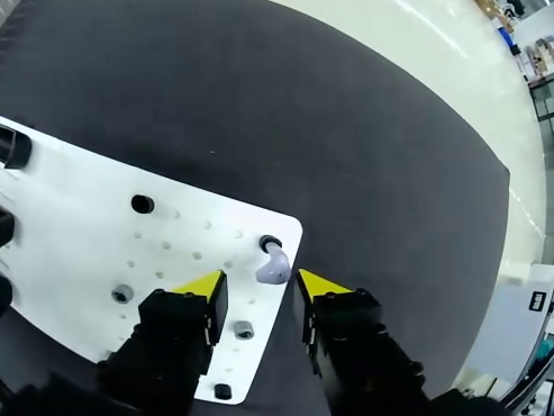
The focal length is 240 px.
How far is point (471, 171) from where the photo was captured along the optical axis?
0.219 meters

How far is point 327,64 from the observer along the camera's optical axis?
169 mm

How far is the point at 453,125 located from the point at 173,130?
290mm

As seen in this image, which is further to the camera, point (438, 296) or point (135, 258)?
point (438, 296)

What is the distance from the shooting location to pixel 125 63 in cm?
12.8

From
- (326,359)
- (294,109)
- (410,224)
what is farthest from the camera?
(410,224)

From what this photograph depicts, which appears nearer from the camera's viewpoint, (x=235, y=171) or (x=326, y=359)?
(x=326, y=359)

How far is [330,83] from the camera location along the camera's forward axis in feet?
0.555

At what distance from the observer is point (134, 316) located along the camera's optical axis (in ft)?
0.414

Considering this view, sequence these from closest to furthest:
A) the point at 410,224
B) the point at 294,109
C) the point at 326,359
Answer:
the point at 326,359, the point at 294,109, the point at 410,224

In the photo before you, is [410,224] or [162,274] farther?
[410,224]

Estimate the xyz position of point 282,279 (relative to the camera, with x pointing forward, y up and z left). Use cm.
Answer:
(11.5, -3.6, -0.3)

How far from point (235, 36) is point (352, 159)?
135mm

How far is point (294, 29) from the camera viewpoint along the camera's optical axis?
16.3cm

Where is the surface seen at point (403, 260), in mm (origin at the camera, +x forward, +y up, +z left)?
(184, -48, -111)

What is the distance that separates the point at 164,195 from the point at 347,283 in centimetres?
14.3

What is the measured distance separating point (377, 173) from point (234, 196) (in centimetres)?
11.2

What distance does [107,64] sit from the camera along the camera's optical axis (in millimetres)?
124

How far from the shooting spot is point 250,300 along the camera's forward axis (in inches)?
5.69

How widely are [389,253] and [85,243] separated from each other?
0.227 m

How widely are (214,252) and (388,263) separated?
5.42 inches

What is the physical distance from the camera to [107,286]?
122 millimetres

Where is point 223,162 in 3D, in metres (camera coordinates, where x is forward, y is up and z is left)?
(0.148, 0.029, 0.035)
